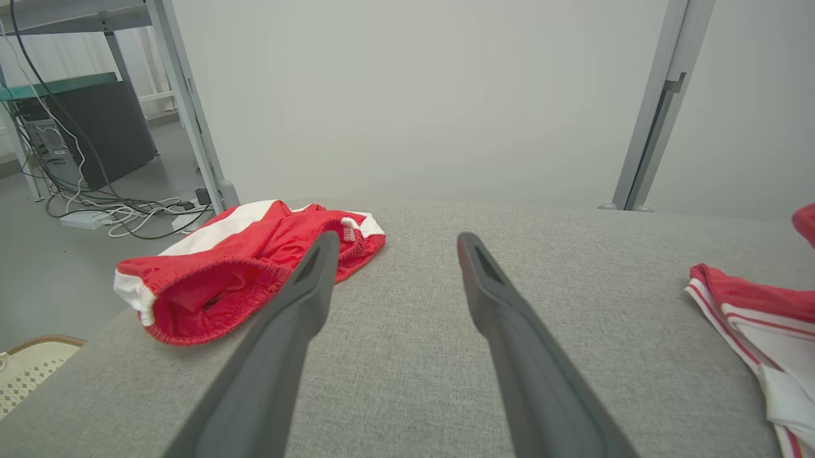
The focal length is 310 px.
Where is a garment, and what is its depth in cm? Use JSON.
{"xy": [196, 288], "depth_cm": 22.7}
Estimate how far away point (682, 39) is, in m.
0.506
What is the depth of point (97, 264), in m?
1.052
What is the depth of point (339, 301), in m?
0.263
